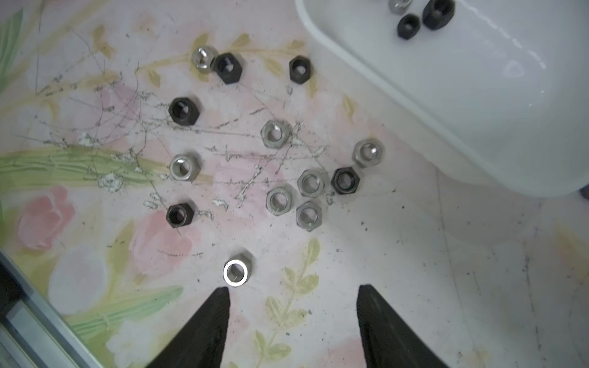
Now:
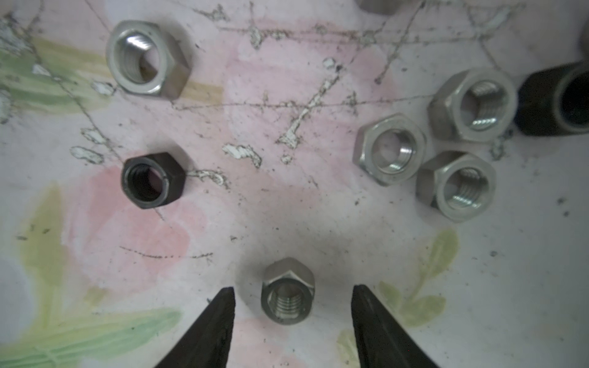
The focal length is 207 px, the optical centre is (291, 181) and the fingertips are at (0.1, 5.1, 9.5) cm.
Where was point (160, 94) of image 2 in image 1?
[187, 179]
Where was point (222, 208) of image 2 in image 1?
[209, 229]
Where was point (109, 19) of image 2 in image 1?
[170, 151]
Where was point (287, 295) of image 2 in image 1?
[235, 273]
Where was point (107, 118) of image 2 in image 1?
[162, 188]
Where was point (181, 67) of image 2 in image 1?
[197, 169]
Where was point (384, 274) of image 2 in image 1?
[286, 263]
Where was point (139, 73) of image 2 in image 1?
[180, 172]
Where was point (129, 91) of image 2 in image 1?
[175, 178]
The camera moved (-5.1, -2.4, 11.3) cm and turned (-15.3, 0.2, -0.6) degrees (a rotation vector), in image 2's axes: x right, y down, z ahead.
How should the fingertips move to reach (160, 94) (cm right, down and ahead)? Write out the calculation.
In image 1: (187, 179)
Lens distortion: small, but non-square pixels can throw off triangulation
Depth ≈ 7.9 cm
Right of the camera ≈ -5.0 cm
Down from the camera ≈ -3.1 cm
Offset = (right, down, depth) - fingertips = (-5.0, -3.1, 7.9) - (0.1, 5.1, 9.5) = (-5.1, -8.2, -1.6) cm
If I closed now, would that point be between the fingertips? no
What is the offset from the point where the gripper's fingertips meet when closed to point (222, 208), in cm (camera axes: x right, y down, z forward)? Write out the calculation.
In image 1: (209, 229)
Lens distortion: small, but non-square pixels can throw off triangulation
Depth ≈ 9.6 cm
Right of the camera = (x - centre x) · depth / focal length = (222 - 291) · 9.6 / 207 = -3.2 cm
Down from the camera = (y - centre y) · depth / focal length = (208 - 181) · 9.6 / 207 = 1.3 cm
Offset = (right, down, depth) - fingertips = (-3.2, 1.3, 9.6) - (0.1, 5.1, 9.5) = (-3.3, -3.8, 0.1) cm
If I closed now, would that point be between the fingertips? no
